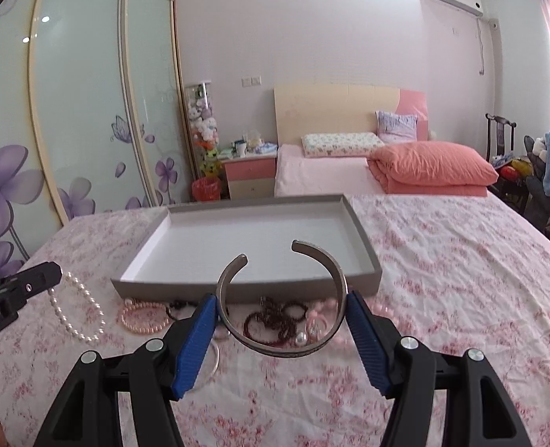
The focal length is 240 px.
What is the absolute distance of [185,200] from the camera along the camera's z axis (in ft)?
7.215

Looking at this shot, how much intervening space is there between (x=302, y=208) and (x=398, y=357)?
36.4cm

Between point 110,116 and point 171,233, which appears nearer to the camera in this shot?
point 171,233

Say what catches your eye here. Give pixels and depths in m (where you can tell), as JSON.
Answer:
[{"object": "grey tray", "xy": [243, 287], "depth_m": 0.244}, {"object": "pink pearl bracelet", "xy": [145, 319]}, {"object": "dark red bead bracelet", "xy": [279, 325]}, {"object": "open silver cuff", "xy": [283, 293], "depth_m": 0.246}]

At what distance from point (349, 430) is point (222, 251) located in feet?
0.927

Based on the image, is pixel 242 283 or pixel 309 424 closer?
pixel 309 424

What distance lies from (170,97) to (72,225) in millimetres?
1779

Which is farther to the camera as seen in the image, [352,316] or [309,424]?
[309,424]

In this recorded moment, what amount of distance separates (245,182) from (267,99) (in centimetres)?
82.7

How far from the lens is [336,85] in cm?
191.3

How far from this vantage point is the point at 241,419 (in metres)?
0.145

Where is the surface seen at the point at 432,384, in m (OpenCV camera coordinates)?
(0.046, 0.046, 0.048)

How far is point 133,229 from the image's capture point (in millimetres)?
449

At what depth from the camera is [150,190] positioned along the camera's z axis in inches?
63.25

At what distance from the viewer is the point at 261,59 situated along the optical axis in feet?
6.166

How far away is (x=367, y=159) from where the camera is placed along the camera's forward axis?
1.546m

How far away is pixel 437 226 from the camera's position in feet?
1.166

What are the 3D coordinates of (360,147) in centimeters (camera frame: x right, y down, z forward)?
(65.1, -58.8, 173.1)
